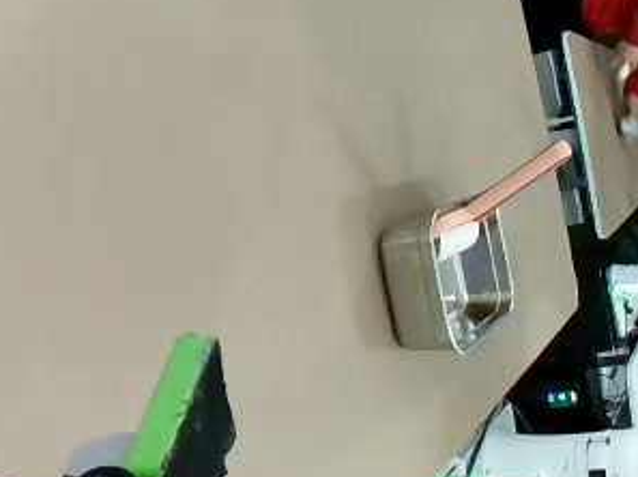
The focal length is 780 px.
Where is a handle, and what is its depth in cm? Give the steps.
Position in the image: (559, 149)
Opposite edges: (470, 213), (570, 146)
Apparent size = √((570 − 470)² + (213 − 146)²) = 120 px
Physical size ≈ 10.8 cm
Distance from the camera = focal length × physical size / apparent size = 780 × 10.8 / 120 = 70.2 cm
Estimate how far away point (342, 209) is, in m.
0.619
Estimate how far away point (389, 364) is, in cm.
63.7
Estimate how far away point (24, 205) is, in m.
0.337
